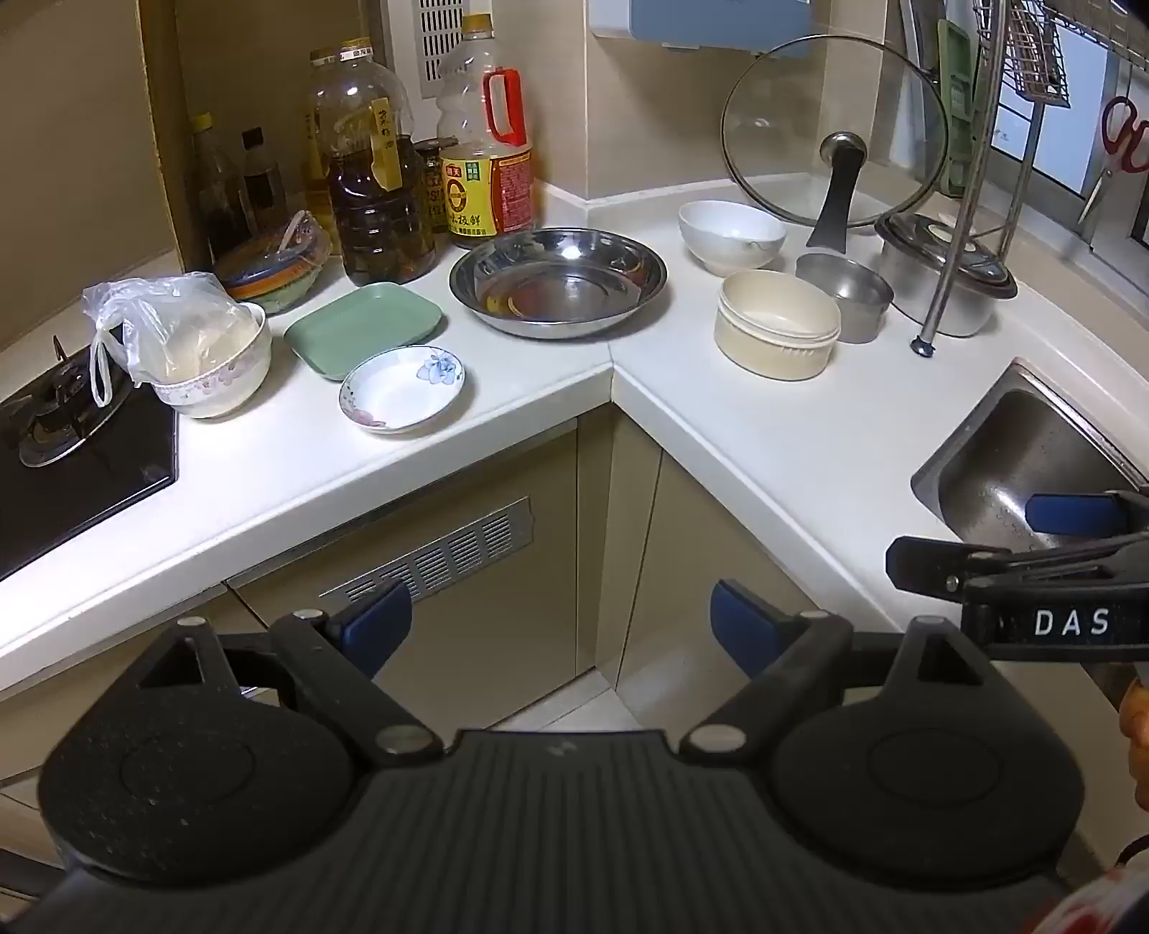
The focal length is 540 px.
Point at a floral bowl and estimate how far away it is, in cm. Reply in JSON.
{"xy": [225, 387], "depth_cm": 39.1}
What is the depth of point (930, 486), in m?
0.379
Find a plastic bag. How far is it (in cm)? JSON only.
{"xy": [185, 325], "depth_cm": 36.0}
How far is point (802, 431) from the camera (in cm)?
39.5
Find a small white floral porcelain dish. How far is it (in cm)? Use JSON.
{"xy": [401, 387], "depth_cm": 43.9}
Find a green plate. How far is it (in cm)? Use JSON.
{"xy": [380, 316], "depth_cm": 51.8}
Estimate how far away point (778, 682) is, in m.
0.070
